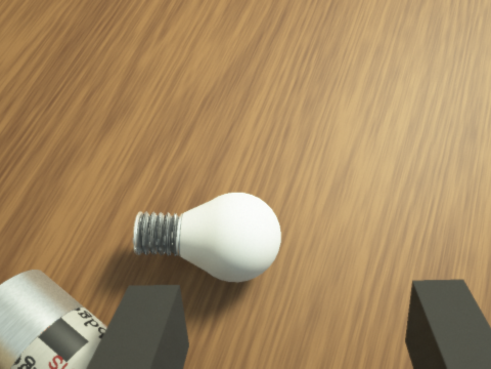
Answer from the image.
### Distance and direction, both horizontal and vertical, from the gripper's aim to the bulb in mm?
Left: 24 millimetres, up: 13 millimetres

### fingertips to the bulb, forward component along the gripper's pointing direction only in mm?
18 millimetres

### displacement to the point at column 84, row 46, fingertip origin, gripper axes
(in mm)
Left: 85 millimetres, up: 56 millimetres, forward: 92 millimetres

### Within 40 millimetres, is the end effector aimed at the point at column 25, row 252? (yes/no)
No

